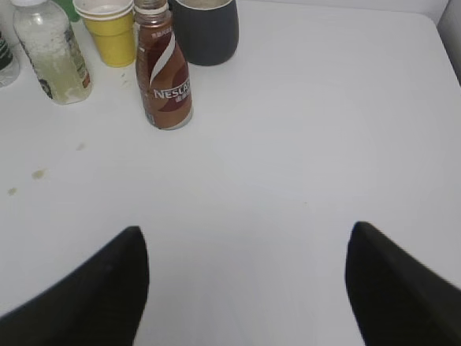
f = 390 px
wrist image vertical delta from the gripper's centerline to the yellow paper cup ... Up by 3.5 cm.
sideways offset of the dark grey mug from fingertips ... Left by 4.7 cm.
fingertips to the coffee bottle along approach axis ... 30.1 cm.
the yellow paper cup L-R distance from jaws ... Left by 15.9 cm.
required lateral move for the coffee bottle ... Left.
